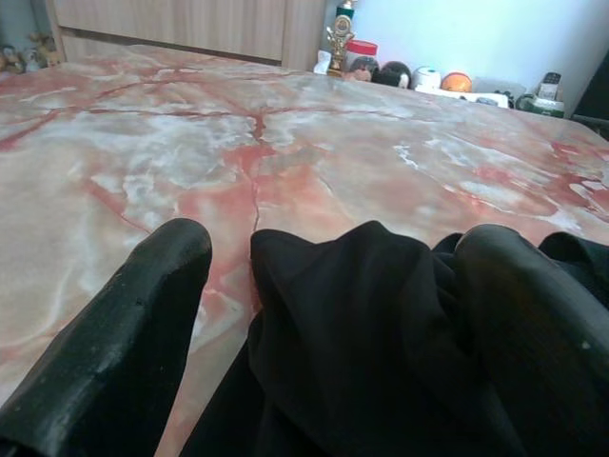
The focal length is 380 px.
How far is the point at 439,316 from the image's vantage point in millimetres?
94

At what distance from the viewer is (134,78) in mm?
499

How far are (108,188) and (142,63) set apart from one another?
40.5 centimetres

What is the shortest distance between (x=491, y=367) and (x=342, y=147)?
31.7cm

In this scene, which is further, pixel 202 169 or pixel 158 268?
pixel 202 169

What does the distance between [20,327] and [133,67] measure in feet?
1.618

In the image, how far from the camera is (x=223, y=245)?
0.221 m

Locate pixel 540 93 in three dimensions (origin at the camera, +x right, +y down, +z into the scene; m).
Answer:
(0.795, -0.463, 1.270)

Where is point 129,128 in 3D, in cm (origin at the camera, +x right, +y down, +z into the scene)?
(-16.3, -9.6, 35.1)

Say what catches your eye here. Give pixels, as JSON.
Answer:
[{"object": "black cloth", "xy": [363, 324]}]

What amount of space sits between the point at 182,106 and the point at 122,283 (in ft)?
1.306

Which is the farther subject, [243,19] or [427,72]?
[427,72]

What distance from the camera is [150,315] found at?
0.063 metres

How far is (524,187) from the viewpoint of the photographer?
35.8 centimetres

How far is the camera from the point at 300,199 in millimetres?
276

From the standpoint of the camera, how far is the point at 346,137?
40.0cm

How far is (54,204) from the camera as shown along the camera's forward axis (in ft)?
0.775

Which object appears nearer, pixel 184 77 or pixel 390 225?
pixel 390 225
